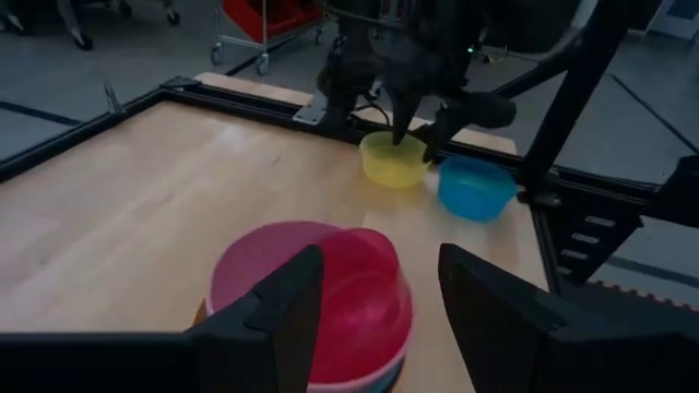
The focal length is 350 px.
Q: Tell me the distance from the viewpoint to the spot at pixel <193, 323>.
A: 34.2 cm
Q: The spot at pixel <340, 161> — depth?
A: 61.5 cm
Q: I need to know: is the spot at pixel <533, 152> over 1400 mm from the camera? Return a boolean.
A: false
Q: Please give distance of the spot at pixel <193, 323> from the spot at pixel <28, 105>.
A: 253.5 cm
